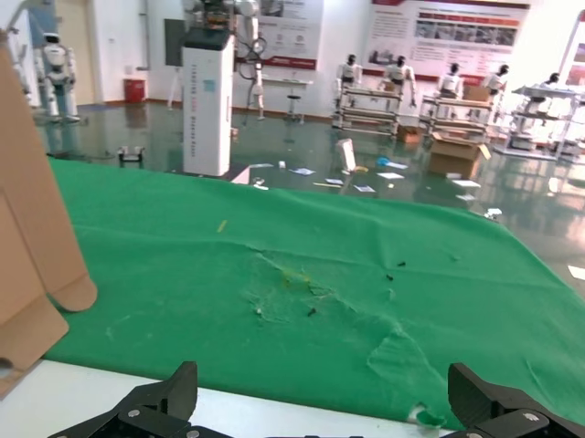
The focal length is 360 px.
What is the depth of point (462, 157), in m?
4.29
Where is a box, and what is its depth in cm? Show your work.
Pixel: (453, 155)
Endpoints: (431, 152), (480, 161)
Size in the image = √((480 − 431)² + (161 − 152)²) = 50 px
Physical size ≈ 58.4 cm
Distance from the camera = focal length × physical size / size in the image = 360 × 58.4 / 50 = 420.5 cm
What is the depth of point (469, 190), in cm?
363.8
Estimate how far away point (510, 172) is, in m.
4.29
